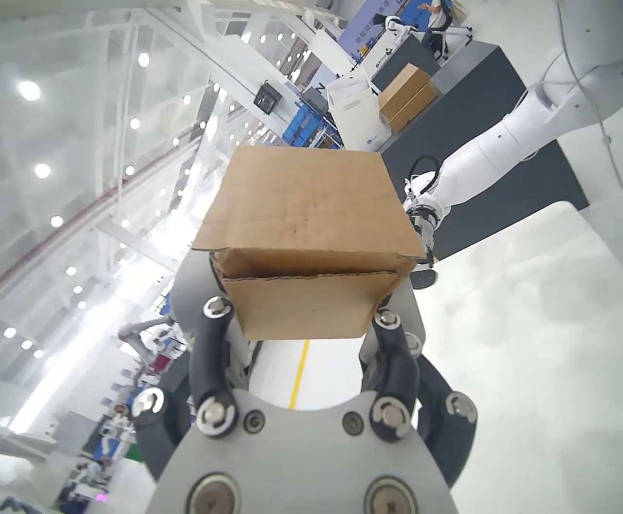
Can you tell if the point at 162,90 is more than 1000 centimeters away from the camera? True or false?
False

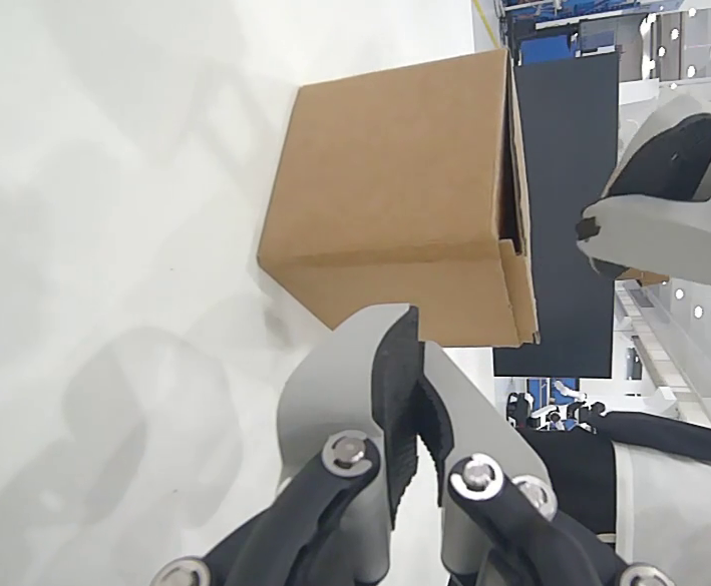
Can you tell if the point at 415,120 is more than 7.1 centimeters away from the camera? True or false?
True

